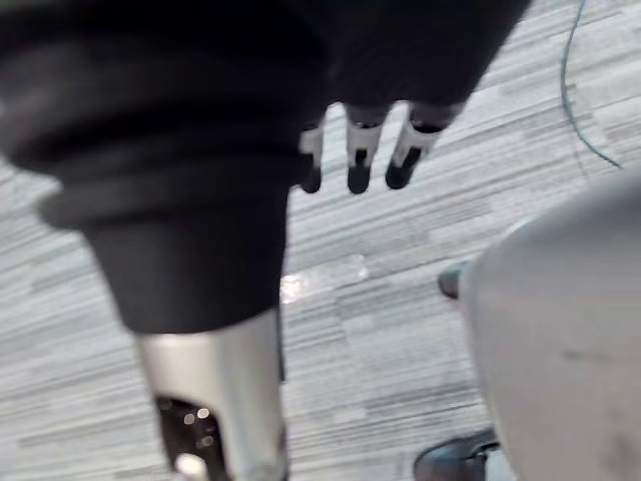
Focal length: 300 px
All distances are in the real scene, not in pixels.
Query: The point at x=503, y=80 to the point at x=589, y=37, how far? Reply in plain English.
Result: approx 20.1 centimetres
Query: Checking: how far is the point at x=503, y=80 from my camera right now? Reply in plain English.
Result: I'd say 63.8 centimetres.
Query: Need the farther of the point at x=589, y=37 and the point at x=79, y=147 from the camera. Reply in plain English.
Result: It's the point at x=589, y=37.
Query: Report the depth value at the point at x=424, y=49. Reply in plain English.
Result: Estimated at 6.1 centimetres.
